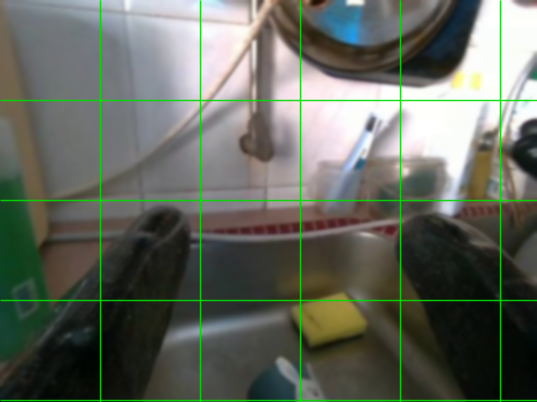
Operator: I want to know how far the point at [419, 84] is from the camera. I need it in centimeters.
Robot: roughly 56.3 cm
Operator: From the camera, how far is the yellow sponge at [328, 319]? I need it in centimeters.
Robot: roughly 50.3 cm
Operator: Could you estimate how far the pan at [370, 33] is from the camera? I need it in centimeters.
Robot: roughly 44.1 cm
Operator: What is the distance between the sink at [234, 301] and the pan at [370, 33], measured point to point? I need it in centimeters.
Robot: roughly 41.5 cm
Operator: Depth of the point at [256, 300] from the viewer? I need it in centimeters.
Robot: roughly 50.6 cm
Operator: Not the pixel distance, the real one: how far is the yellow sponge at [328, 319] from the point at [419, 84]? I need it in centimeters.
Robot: roughly 41.2 cm
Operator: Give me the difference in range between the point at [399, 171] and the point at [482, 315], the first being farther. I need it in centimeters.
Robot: roughly 42.2 cm
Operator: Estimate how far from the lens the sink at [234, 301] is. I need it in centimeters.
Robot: roughly 49.4 cm
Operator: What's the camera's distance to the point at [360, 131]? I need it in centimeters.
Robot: roughly 57.1 cm
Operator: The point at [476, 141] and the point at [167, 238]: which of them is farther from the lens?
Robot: the point at [476, 141]
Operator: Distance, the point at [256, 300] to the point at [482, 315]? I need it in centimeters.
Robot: roughly 46.1 cm
